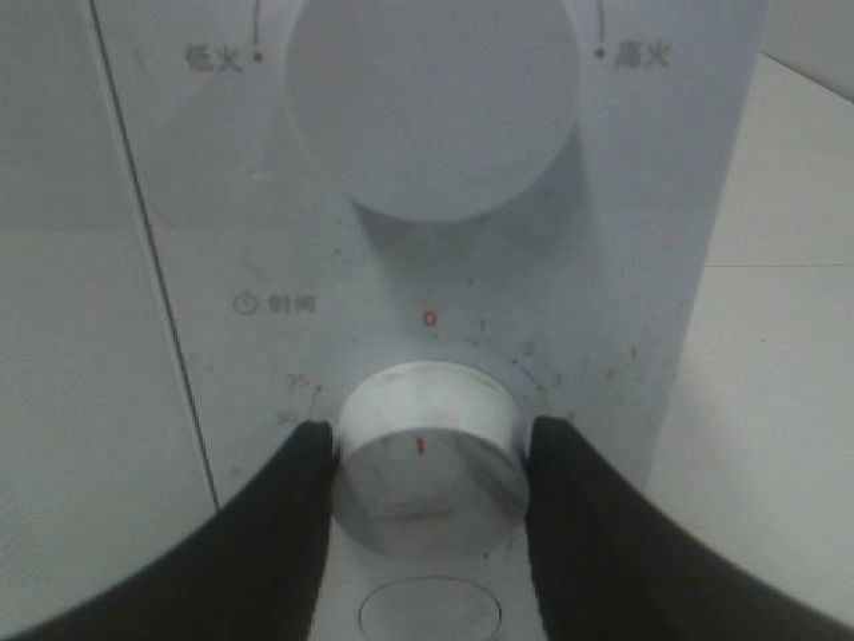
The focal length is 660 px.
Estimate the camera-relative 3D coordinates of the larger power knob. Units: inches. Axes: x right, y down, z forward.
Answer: (0.0, -1.0, 3.3)
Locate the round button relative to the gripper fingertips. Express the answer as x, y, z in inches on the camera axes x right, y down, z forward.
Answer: (0.0, 2.0, 1.9)
